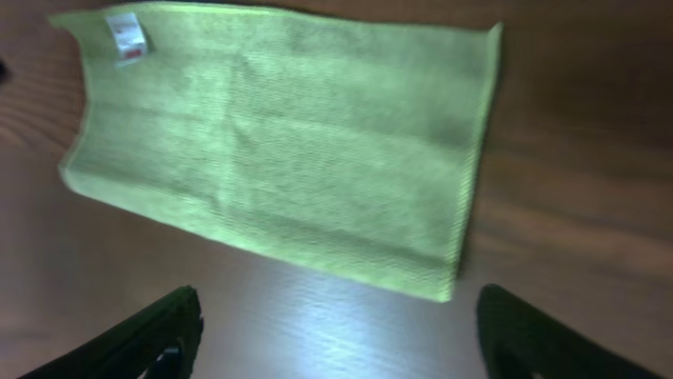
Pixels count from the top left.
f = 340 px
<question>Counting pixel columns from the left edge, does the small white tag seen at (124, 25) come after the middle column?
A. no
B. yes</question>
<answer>A.</answer>
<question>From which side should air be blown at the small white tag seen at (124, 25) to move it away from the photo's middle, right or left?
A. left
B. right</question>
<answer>B.</answer>
